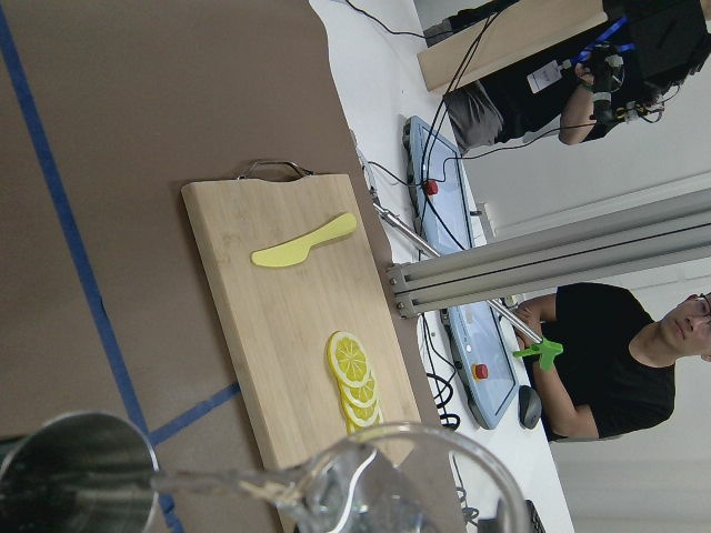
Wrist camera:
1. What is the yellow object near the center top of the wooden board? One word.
Knife
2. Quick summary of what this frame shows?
A sideways view of a robot work table with a cutting board, a yellow knife, lemon slices, a metal cup and a clear glass, with people and control tablets in the background.
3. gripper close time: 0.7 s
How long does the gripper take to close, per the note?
0.7 s
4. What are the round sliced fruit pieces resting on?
The lemon slices are on the wooden cutting board.
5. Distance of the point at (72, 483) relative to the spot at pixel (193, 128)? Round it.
The distance is about 13 in.
